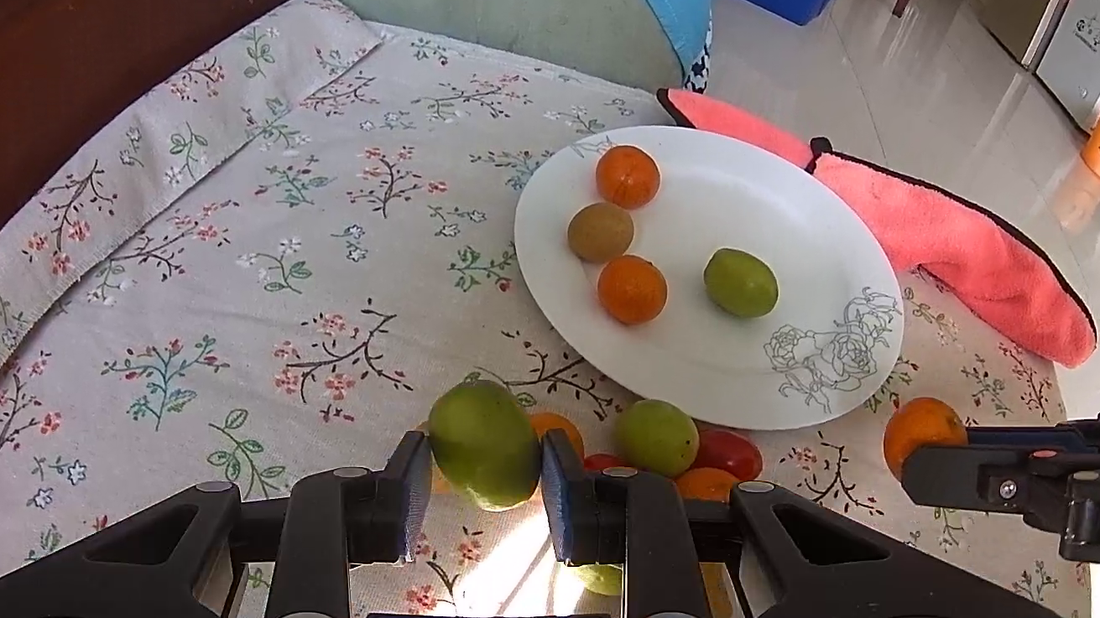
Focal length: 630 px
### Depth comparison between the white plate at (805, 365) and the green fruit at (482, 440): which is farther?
The white plate.

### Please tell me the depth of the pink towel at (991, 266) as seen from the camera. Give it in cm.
30.1 centimeters.

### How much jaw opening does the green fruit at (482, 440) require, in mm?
25 millimeters.

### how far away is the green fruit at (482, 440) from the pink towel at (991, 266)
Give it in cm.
35.5 centimeters.

